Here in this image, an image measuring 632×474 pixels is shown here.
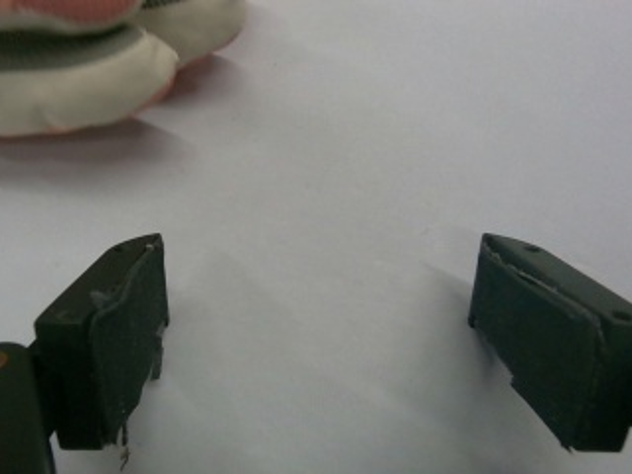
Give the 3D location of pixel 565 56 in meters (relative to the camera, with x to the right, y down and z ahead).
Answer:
(0.090, -0.066, 0.162)

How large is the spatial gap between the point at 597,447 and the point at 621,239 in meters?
0.078

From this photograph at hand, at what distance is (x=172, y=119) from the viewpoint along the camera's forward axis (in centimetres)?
13.5

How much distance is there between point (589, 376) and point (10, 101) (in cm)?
13.2

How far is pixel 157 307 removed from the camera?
82mm

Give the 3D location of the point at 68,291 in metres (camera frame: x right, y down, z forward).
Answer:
(-0.039, 0.009, 0.065)

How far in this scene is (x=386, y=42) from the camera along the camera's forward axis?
0.523 feet

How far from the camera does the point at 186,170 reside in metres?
0.126

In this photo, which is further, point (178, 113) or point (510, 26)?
point (510, 26)

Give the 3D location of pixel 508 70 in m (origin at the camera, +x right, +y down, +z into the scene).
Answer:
(0.067, -0.059, 0.156)

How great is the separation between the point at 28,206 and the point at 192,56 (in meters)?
0.065

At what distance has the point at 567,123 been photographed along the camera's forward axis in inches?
5.72

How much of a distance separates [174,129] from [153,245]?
0.063 m

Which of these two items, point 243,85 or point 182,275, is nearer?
point 182,275

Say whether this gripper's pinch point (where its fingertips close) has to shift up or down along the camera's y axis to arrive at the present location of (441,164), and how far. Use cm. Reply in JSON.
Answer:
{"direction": "up", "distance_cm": 2.8}

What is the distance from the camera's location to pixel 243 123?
0.446 feet

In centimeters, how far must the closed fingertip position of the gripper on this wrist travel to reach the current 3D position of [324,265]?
0.3

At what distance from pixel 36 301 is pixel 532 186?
136 mm

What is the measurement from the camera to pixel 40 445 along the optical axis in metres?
0.044

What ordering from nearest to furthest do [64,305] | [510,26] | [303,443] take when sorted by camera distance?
1. [64,305]
2. [303,443]
3. [510,26]

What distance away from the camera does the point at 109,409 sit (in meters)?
0.062

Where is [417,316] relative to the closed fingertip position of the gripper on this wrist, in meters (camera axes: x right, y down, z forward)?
(0.025, 0.014, -0.004)

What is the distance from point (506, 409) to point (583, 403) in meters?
0.038

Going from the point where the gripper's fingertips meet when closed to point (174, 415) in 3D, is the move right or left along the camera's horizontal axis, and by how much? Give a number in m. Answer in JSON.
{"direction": "left", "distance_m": 0.032}

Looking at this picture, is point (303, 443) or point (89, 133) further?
point (89, 133)

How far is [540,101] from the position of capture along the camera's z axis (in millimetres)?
149

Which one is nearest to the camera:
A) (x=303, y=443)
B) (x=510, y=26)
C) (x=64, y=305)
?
(x=64, y=305)
